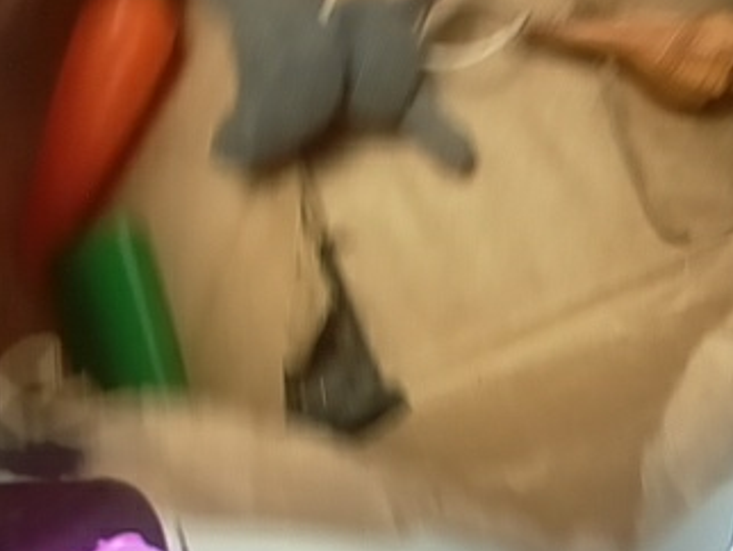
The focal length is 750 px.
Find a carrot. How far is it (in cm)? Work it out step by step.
Location: (124, 39)
Endpoints: (59, 73), (152, 102)
Size in the image = √((152 − 59)² + (102 − 73)²) = 97 px
Physical size ≈ 2.9 cm
Depth = focal length × physical size ÷ size in the image = 750 × 2.9 ÷ 97 = 22.4 cm
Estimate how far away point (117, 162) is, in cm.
24.9
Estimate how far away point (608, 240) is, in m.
0.242
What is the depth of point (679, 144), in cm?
24.2
